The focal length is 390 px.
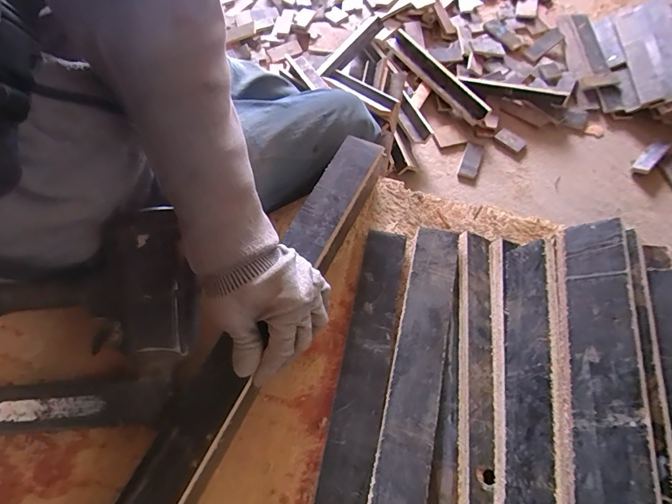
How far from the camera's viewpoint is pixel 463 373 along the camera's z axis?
413 millimetres

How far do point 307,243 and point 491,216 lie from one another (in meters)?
0.264

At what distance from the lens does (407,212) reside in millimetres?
537

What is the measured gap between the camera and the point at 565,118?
1.427m

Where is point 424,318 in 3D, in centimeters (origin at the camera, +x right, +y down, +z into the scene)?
(9.5, 7.3, 43.6)

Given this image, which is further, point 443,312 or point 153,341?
point 443,312

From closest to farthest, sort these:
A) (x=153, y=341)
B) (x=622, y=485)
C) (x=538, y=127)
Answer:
(x=622, y=485), (x=153, y=341), (x=538, y=127)

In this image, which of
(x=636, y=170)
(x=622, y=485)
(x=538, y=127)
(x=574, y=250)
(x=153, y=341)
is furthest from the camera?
(x=538, y=127)

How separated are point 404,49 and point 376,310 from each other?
1.387m

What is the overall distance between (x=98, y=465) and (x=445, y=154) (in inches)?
51.17

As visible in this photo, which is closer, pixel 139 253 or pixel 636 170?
pixel 139 253

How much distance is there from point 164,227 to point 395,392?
284mm

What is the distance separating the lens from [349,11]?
64.89 inches

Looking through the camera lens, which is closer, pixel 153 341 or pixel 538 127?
pixel 153 341

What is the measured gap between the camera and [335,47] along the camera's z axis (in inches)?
61.33

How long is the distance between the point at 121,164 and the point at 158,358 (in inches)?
7.34

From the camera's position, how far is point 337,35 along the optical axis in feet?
5.199

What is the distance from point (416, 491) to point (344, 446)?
0.074 meters

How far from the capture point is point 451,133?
142.9 centimetres

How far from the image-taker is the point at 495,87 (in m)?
1.518

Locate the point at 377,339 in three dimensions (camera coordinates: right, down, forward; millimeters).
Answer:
(45, 98, 440)

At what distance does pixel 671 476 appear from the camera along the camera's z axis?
289 mm

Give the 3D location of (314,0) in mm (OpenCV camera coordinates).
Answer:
(-95, -1077, 1686)
